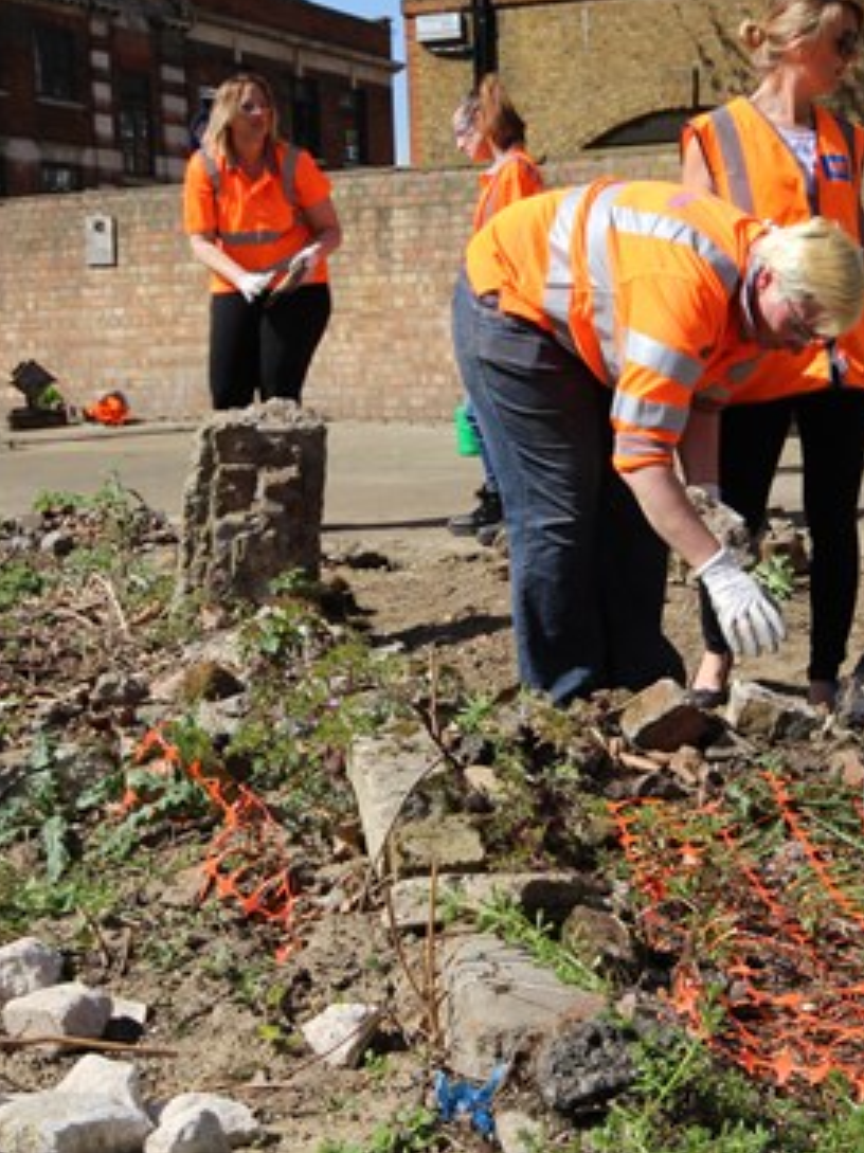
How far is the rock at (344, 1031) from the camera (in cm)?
257.0
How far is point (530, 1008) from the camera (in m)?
2.367
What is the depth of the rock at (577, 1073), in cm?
217.8
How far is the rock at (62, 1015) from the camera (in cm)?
267.2
